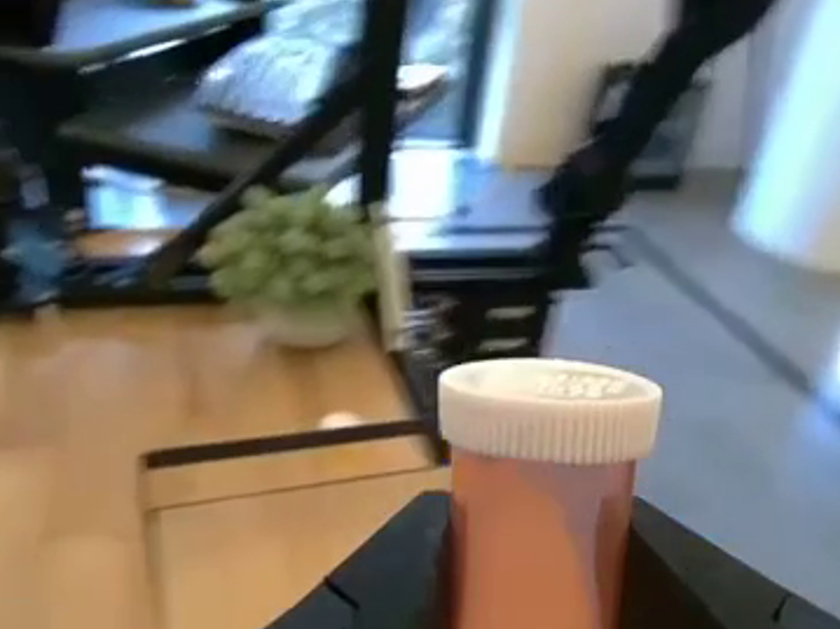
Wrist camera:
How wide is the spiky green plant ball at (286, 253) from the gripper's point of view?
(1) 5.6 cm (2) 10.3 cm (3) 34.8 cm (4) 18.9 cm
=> (2) 10.3 cm
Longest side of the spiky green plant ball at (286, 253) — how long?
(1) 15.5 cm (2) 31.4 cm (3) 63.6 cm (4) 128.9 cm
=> (1) 15.5 cm
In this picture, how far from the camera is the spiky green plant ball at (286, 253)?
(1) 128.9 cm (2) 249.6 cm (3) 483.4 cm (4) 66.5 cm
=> (4) 66.5 cm
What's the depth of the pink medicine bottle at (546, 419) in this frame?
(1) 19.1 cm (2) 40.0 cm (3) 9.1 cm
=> (3) 9.1 cm
